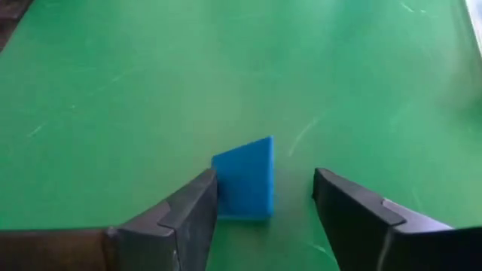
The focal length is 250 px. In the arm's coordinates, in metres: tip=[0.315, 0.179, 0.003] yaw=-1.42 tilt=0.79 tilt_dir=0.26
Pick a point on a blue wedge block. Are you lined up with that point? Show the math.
Blue wedge block: pixel (245, 177)
Where the gripper would land if lowered vertically: (270, 177)
Error right in the image: about -0.010 m
Error up in the image: about -0.001 m
Image right, in the arm's axes = (cos(yaw), sin(yaw)) = (cos(-1.42), sin(-1.42)) = (0.150, -0.989)
Image up, in the arm's axes = (-sin(yaw), cos(yaw)) = (0.989, 0.150)
Move = error right * image right + error up * image up = -0.010 * (0.150, -0.989) + (-0.001) * (0.989, 0.150) = (-0.002, 0.010) m
Goal = tip + move = (0.315, 0.179) + (-0.002, 0.010) = (0.313, 0.189) m
Length of the move = sqrt((-0.002)^2 + 0.010^2) = 0.010 m
Lined up (within 0.02 m)? 0.010 < 0.02, so yes
